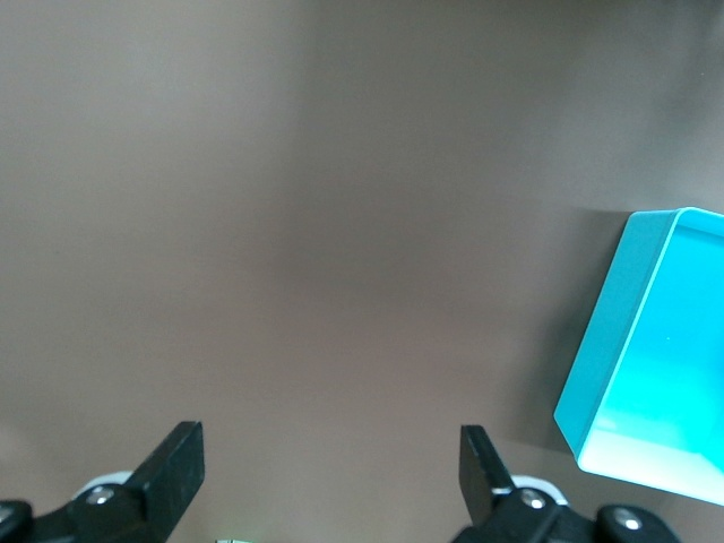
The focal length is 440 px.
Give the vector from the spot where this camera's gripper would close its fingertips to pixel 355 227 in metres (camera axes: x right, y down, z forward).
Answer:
(-0.001, -0.117, 0.390)

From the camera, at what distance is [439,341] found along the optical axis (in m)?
0.584

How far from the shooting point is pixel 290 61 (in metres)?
0.514

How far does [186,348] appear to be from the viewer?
59.4 cm

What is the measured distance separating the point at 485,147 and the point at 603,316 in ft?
0.837

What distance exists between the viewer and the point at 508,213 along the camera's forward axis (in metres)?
0.547

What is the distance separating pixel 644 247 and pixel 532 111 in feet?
0.667

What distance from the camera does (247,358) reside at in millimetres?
595

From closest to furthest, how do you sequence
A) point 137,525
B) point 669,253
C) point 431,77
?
point 137,525
point 431,77
point 669,253

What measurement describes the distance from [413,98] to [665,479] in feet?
1.829

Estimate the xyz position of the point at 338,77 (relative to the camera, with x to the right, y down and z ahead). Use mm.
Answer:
(-31, -232, 517)

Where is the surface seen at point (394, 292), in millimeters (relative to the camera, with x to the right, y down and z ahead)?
(38, 25, 571)

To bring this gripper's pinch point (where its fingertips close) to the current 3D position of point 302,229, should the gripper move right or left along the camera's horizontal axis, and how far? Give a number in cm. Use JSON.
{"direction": "left", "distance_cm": 6.8}

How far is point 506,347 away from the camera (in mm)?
585

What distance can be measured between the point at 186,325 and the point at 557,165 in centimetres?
51.9

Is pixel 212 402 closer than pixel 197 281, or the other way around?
pixel 197 281

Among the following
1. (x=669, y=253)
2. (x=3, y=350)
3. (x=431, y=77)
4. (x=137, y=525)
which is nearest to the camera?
(x=137, y=525)

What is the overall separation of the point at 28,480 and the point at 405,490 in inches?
21.93

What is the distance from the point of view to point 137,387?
0.608 meters

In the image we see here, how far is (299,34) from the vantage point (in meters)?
0.508

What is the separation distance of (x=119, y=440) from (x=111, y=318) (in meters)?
0.186

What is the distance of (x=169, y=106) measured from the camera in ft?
1.730

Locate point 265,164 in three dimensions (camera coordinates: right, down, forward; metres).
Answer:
(-0.123, -0.134, 0.540)

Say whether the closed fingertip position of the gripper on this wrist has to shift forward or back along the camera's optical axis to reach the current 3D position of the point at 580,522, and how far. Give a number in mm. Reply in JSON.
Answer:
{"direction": "back", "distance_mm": 61}

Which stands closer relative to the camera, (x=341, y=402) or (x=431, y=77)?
(x=431, y=77)

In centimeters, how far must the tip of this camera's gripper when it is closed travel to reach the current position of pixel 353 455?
50.2

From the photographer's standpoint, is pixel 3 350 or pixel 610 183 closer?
pixel 610 183
